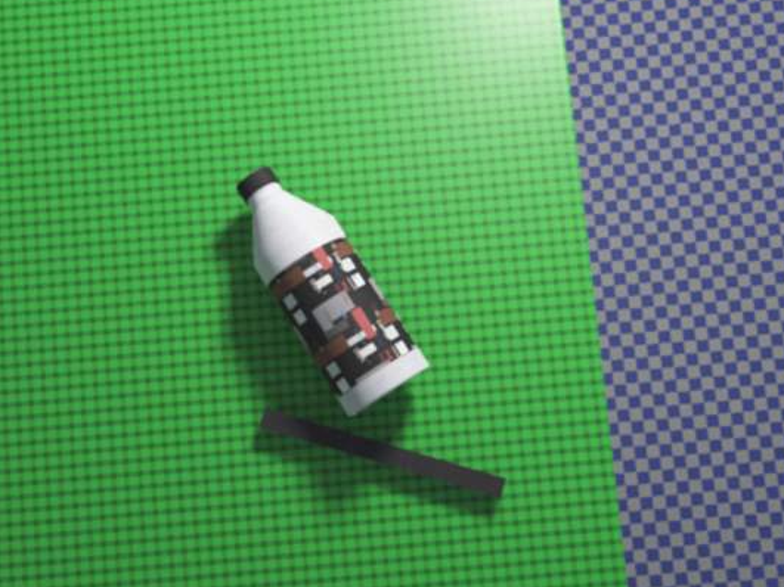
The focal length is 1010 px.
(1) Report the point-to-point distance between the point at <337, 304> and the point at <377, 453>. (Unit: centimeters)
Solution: approximately 11.9cm
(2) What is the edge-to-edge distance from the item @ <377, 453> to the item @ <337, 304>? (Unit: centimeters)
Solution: approximately 1.4cm
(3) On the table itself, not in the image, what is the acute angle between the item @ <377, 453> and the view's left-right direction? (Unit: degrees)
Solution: approximately 16°
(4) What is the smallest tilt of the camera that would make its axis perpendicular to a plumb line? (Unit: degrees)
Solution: approximately 82°
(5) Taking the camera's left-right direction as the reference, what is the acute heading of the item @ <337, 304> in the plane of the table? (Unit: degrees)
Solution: approximately 57°
